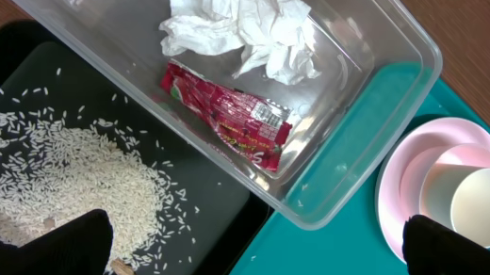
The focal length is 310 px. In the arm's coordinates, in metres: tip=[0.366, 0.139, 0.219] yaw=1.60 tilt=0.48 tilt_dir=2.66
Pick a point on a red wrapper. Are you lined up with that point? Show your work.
Red wrapper: at (246, 119)
Spot straight below the gripper: (214, 157)
Gap right in the picture ≈ 0.040 m
Gap up in the picture ≈ 0.025 m
Picture right, in the arm's axes = (cos(yaw), sin(yaw)) = (cos(1.60), sin(1.60)) = (-0.029, 1.000)
Picture up, in the arm's axes = (-sin(yaw), cos(yaw)) = (-1.000, -0.029)
Move = gap right × picture right + gap up × picture up = 0.040 × (-0.029, 1.000) + 0.025 × (-1.000, -0.029) = (-0.026, 0.039) m
Target = tip + move = (0.366, 0.139) + (-0.026, 0.039) = (0.340, 0.178) m
Length of the move = √((-0.026)² + 0.039²) = 0.047 m
Lined up (within 0.02 m)? 0.047 ≥ 0.02, so no
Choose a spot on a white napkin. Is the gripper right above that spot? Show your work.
White napkin: at (234, 13)
Spot straight below the gripper: (214, 157)
Gap right in the picture ≈ 0.020 m
Gap up in the picture ≈ 0.116 m
Picture right, in the arm's axes = (cos(yaw), sin(yaw)) = (cos(1.60), sin(1.60)) = (-0.029, 1.000)
Picture up, in the arm's axes = (-sin(yaw), cos(yaw)) = (-1.000, -0.029)
Move = gap right × picture right + gap up × picture up = 0.020 × (-0.029, 1.000) + 0.116 × (-1.000, -0.029) = (-0.117, 0.017) m
Target = tip + move = (0.366, 0.139) + (-0.117, 0.017) = (0.249, 0.156) m
Length of the move = √((-0.117)² + 0.017²) = 0.118 m
Lined up (within 0.02 m)? 0.118 ≥ 0.02, so no
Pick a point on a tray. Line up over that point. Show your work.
Tray: at (338, 255)
Spot straight below the gripper: (214, 157)
Gap right in the picture ≈ 0.155 m
Gap up in the picture ≈ -0.136 m
Picture right, in the arm's axes = (cos(yaw), sin(yaw)) = (cos(1.60), sin(1.60)) = (-0.029, 1.000)
Picture up, in the arm's axes = (-sin(yaw), cos(yaw)) = (-1.000, -0.029)
Move = gap right × picture right + gap up × picture up = 0.155 × (-0.029, 1.000) + (-0.136) × (-1.000, -0.029) = (0.132, 0.159) m
Target = tip + move = (0.366, 0.139) + (0.132, 0.159) = (0.498, 0.298) m
Length of the move = √(0.132² + 0.159²) = 0.207 m
Already lined up (within 0.02 m)? 0.207 ≥ 0.02, so no
